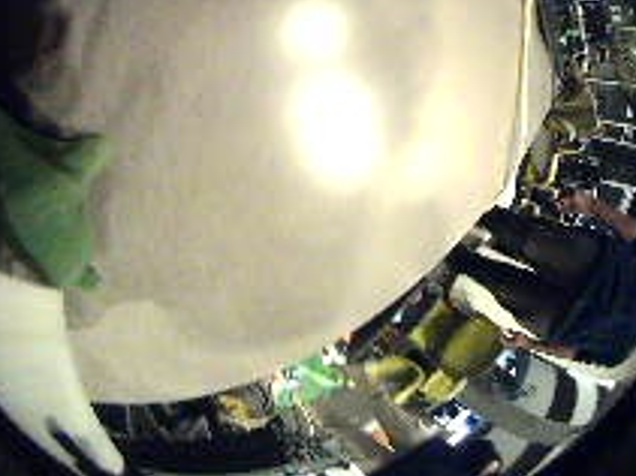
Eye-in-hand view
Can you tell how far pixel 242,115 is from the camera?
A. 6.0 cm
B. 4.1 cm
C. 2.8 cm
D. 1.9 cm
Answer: A. 6.0 cm
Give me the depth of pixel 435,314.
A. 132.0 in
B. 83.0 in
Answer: B. 83.0 in
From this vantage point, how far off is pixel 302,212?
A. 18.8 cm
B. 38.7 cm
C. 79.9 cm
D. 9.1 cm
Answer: D. 9.1 cm
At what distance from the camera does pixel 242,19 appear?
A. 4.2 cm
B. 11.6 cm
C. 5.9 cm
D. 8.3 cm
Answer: A. 4.2 cm
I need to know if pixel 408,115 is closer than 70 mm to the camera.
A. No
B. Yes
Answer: A. No
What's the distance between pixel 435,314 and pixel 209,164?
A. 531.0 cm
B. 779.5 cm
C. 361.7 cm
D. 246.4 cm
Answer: D. 246.4 cm
